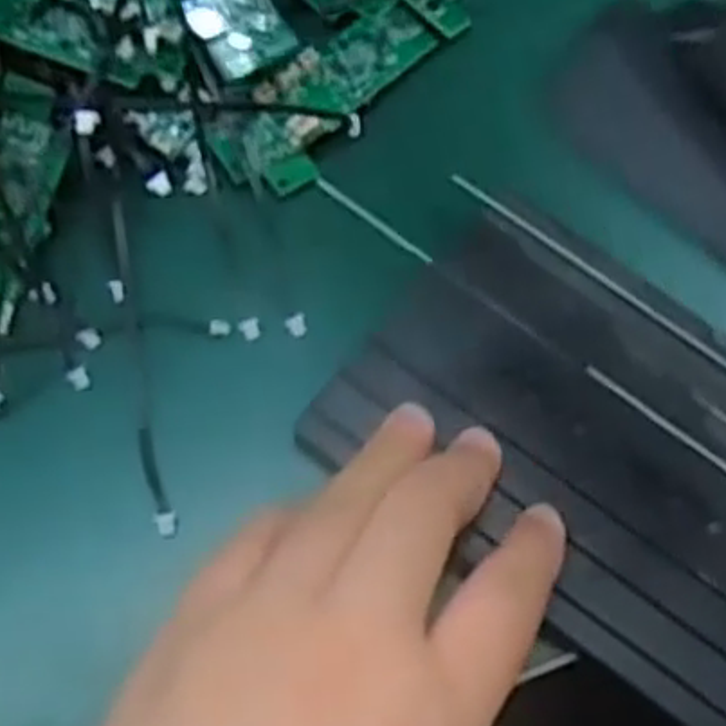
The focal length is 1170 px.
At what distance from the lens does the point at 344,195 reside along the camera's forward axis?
1.150 feet

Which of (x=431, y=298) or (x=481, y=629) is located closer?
(x=481, y=629)

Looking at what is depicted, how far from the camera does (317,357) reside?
0.337 m

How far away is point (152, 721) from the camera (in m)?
0.244

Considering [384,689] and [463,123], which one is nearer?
[384,689]

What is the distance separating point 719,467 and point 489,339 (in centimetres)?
7.4

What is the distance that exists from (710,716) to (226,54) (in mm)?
224

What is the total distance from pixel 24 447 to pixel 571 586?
0.154 m

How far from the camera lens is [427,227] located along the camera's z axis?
346mm

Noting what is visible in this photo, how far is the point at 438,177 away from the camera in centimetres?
35.3

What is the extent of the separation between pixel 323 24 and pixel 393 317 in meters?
0.102

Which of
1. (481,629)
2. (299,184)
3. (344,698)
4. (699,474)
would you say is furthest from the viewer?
(299,184)

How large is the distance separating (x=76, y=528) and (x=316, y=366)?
3.10 inches

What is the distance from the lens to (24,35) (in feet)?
1.078

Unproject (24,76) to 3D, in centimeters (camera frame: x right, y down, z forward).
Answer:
(-9.5, -8.1, 33.8)

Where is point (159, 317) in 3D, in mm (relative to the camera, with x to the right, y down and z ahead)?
(-58, -13, 340)

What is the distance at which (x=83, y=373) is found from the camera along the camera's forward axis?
33.3 centimetres

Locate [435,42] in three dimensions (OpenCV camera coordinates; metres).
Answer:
(0.023, -0.101, 0.371)

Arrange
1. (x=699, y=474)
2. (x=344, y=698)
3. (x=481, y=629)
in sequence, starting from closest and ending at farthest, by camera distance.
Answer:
(x=344, y=698) < (x=481, y=629) < (x=699, y=474)

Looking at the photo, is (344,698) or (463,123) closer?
(344,698)

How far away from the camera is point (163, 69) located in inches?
13.46

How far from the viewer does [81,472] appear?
1.067ft

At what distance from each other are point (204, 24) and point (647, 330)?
15.3 cm
